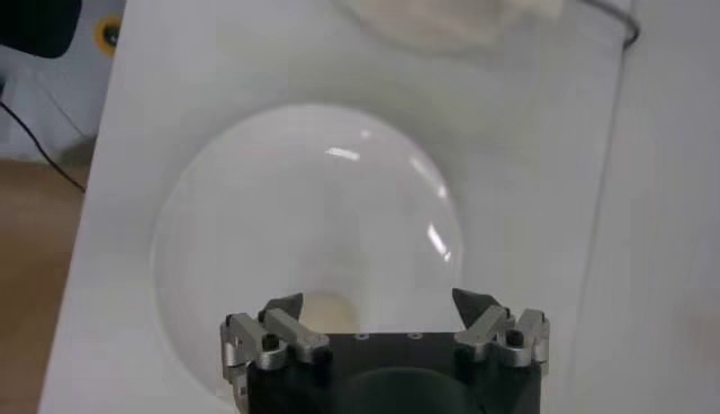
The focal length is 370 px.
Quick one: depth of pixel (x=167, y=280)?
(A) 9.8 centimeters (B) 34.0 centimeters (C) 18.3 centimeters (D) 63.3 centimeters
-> B
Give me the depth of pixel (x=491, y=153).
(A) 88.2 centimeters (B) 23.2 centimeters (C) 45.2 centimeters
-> C
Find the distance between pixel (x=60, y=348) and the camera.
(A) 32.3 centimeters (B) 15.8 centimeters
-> A
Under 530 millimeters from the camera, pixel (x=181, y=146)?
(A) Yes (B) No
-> A
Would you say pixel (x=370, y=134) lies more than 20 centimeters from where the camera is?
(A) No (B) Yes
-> B
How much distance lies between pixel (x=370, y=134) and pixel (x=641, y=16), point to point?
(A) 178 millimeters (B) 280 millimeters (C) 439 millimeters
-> C
